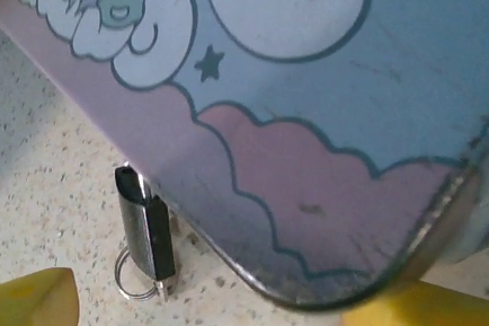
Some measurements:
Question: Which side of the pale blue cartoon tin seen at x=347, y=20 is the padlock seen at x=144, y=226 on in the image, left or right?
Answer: left

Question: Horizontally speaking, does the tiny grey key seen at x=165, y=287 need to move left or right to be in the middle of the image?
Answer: right

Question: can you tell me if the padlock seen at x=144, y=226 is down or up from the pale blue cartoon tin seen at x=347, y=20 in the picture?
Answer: down

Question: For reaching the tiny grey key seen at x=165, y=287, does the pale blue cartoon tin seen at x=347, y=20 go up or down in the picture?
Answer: down

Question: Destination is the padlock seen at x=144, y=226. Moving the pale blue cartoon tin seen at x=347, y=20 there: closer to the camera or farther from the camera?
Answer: farther

